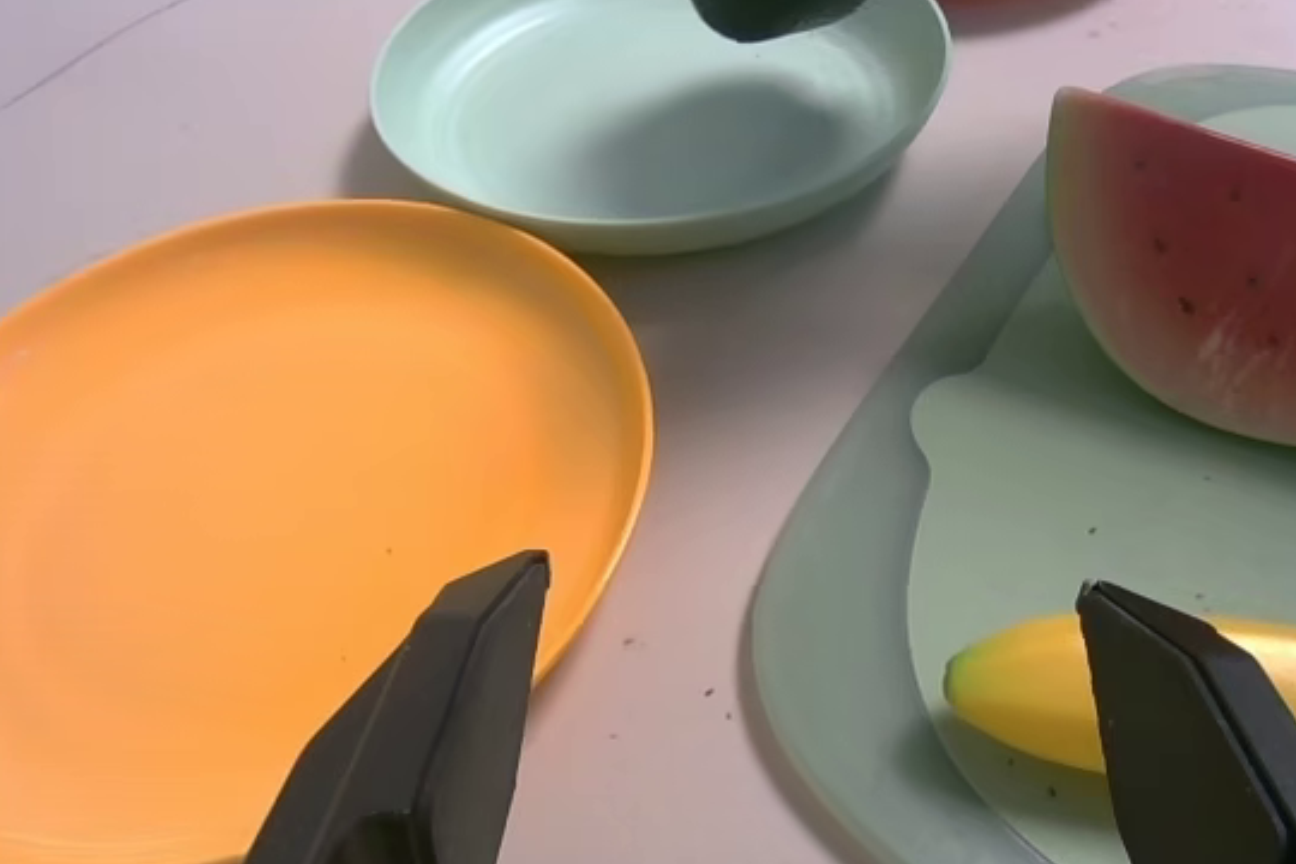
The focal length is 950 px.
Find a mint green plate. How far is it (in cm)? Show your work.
Position in the image: (596, 116)
Endpoints: (370, 112), (932, 112)
Size in pixels = 932 - 370 = 562 px
Physical size ≈ 19.0 cm
Distance from the camera = focal length × physical size / size in pixels = 950 × 19.0 / 562 = 32.1 cm
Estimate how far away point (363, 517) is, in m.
0.249
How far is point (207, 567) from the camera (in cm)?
24.2
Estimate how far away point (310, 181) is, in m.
0.343
